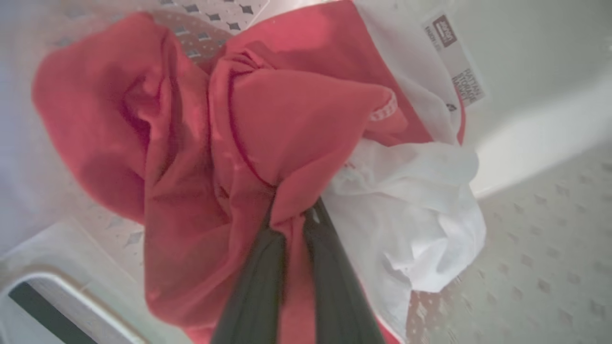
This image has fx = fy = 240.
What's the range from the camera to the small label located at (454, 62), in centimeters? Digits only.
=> 14.9
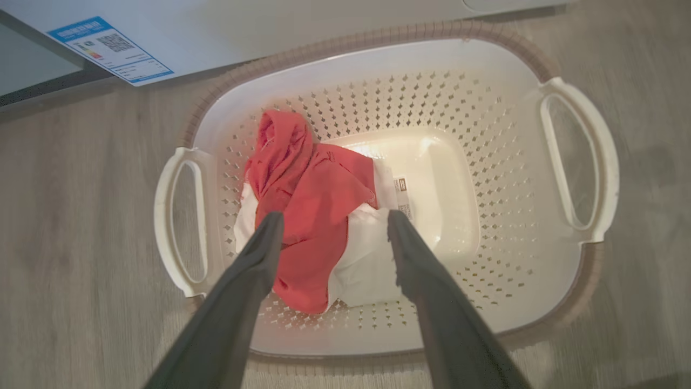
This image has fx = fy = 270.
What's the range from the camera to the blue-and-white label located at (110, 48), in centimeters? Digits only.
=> 27.7
